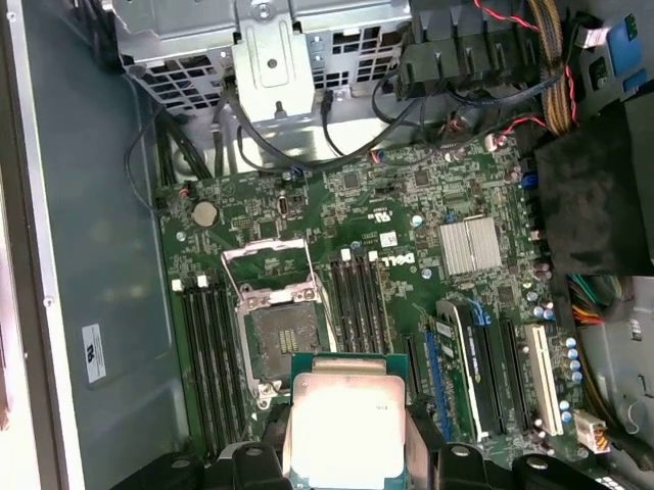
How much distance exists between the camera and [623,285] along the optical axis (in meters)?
0.26

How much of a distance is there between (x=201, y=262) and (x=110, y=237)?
8.7 cm

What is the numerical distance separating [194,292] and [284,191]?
109 mm

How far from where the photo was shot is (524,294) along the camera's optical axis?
0.33 m

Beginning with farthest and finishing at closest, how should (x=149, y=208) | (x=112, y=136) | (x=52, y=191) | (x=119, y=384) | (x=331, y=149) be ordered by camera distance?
(x=331, y=149) → (x=149, y=208) → (x=112, y=136) → (x=119, y=384) → (x=52, y=191)

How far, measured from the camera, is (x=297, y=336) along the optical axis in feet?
1.08

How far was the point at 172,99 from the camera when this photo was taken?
32.2 centimetres

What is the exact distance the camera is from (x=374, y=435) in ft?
0.49

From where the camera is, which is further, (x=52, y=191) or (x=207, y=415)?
(x=207, y=415)

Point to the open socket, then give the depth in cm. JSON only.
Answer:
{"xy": [278, 331], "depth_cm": 32.9}

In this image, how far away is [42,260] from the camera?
0.18 metres

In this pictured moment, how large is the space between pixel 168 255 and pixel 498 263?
0.882 feet

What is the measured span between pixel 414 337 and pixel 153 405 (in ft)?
0.67

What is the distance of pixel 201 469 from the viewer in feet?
0.33

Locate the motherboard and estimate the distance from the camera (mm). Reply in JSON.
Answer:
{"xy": [409, 235], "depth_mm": 335}

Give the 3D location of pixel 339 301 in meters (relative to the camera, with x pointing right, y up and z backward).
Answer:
(0.011, -0.041, -0.328)

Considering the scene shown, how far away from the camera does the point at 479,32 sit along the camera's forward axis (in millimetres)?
265

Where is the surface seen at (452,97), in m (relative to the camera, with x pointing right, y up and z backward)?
(0.092, 0.111, -0.292)

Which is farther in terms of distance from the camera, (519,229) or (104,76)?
(519,229)
